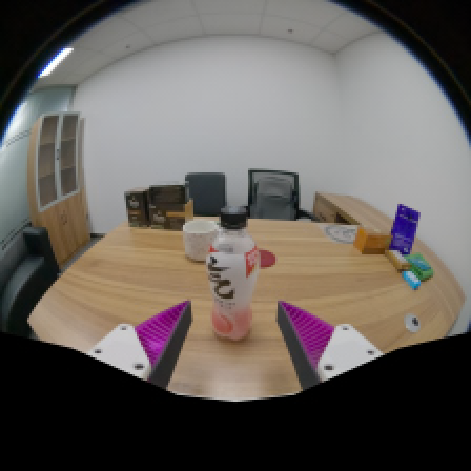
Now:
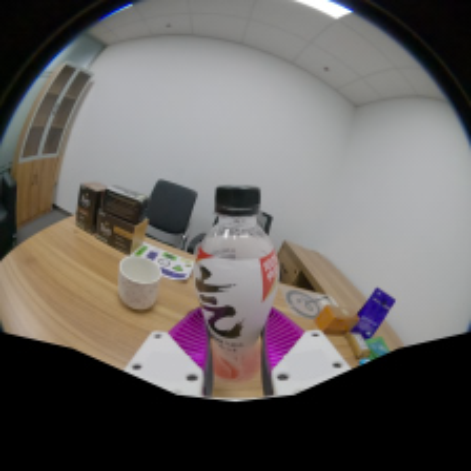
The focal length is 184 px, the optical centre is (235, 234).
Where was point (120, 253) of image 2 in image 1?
[177, 231]
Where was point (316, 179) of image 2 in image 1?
[326, 129]
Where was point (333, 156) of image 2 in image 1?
[333, 104]
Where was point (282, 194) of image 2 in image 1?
[301, 151]
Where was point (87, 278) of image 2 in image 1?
[155, 254]
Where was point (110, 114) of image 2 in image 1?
[116, 137]
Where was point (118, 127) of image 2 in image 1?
[129, 144]
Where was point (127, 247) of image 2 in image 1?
[181, 224]
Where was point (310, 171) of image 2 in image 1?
[318, 123]
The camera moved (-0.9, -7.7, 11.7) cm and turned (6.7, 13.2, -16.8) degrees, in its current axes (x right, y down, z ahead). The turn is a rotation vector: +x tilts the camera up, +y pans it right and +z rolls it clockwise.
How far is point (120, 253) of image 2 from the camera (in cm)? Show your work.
In image 1: (177, 231)
Lens distortion: too large to triangulate
Depth by eye ≈ 46.5 cm
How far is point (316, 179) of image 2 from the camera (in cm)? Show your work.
In image 1: (326, 129)
Lens distortion: too large to triangulate
Depth by eye ≈ 171.0 cm
